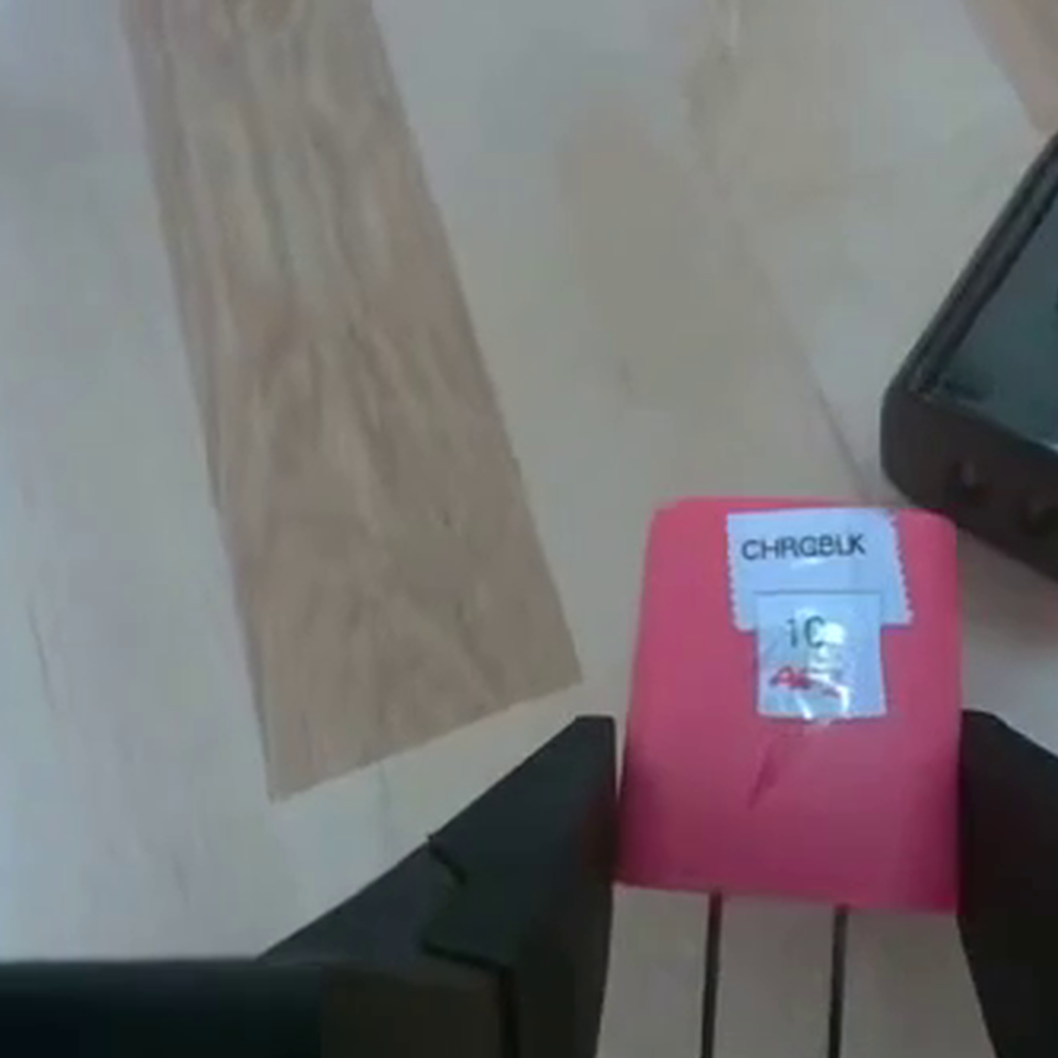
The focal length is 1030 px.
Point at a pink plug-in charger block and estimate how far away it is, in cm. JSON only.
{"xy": [792, 751], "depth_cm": 9.4}
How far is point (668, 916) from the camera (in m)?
0.126
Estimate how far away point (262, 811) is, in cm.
14.0
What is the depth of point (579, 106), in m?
0.165
